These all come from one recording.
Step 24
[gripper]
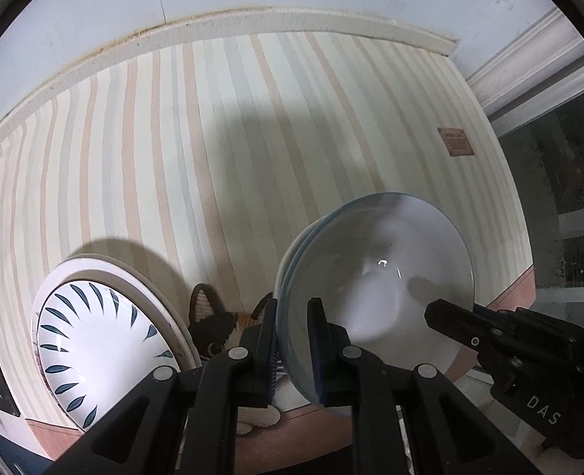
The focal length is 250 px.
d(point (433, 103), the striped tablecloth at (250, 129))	321 millimetres.
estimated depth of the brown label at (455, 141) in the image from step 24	329 millimetres.
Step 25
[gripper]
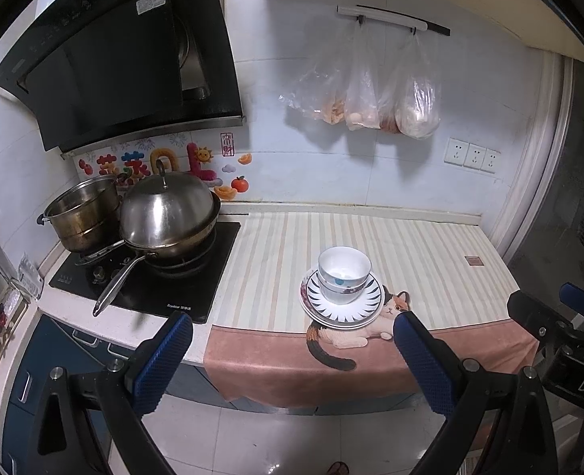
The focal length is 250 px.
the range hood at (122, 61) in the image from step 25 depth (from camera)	413 millimetres.
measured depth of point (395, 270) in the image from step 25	711 millimetres.
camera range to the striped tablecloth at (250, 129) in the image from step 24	266 millimetres.
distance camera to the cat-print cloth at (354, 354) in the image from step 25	520 millimetres.
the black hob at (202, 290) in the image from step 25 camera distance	665 millimetres.
